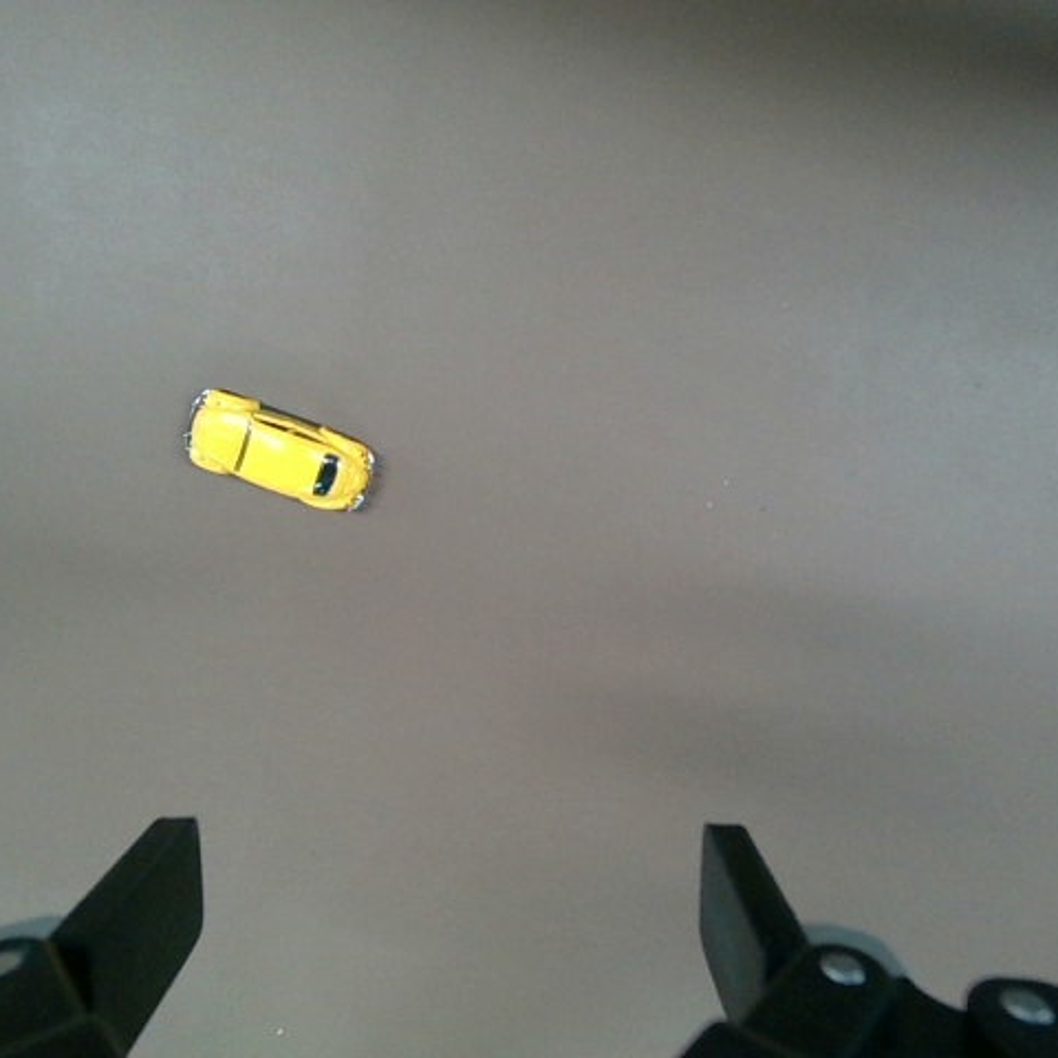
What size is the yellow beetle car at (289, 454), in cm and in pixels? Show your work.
Actual size ≈ 11.0 cm
Endpoints: (190, 421), (371, 483)
Size in pixels = √((371 − 190)² + (483 − 421)²) = 191 px
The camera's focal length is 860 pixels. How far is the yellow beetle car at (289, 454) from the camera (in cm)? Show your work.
Distance from the camera = focal length × actual size / size in pixels = 860 × 11.0 / 191 = 49.5 cm
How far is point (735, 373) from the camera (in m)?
0.520
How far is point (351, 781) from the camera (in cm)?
56.0
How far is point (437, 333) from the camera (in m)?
0.513
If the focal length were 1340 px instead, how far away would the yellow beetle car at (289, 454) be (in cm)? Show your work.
Distance from the camera = focal length × actual size / size in pixels = 1340 × 11.0 / 191 = 77.2 cm
